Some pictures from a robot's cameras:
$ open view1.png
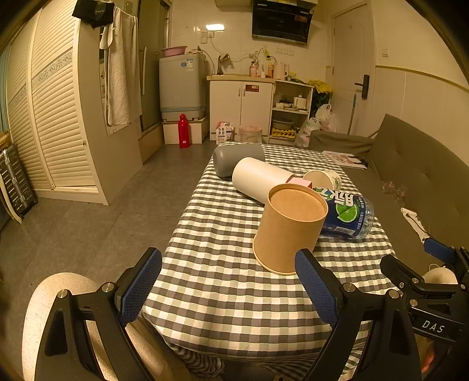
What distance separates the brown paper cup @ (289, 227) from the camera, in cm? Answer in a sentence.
The camera is 17 cm from the brown paper cup @ (289, 227).
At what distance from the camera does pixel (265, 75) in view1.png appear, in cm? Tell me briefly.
165 cm or so.
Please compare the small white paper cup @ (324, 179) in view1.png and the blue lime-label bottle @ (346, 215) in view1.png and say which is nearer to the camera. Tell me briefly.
the blue lime-label bottle
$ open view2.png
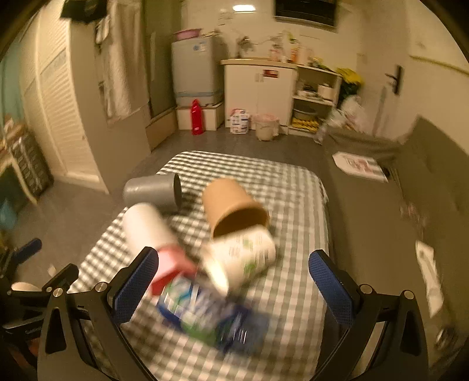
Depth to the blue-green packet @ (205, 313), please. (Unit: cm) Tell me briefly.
Somewhere near 14 cm.
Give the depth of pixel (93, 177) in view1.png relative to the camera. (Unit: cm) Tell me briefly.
Depth: 94 cm.
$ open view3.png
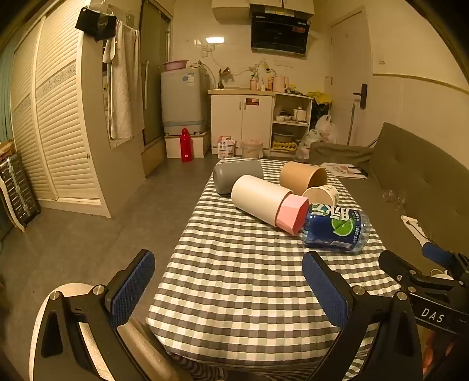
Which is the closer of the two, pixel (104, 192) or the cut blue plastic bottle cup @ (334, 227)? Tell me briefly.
The cut blue plastic bottle cup @ (334, 227), I think.
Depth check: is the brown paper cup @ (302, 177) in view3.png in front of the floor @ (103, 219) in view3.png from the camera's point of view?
Yes.
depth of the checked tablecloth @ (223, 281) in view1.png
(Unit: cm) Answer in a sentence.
The depth is 20 cm.
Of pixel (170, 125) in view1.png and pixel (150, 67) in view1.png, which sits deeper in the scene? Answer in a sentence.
I think pixel (170, 125) in view1.png.
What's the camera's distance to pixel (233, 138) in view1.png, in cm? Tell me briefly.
About 201 cm from the camera.
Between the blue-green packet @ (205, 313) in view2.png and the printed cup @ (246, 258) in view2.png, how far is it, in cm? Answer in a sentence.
My estimate is 8 cm.
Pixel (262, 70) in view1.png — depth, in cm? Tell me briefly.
Maybe 165 cm.
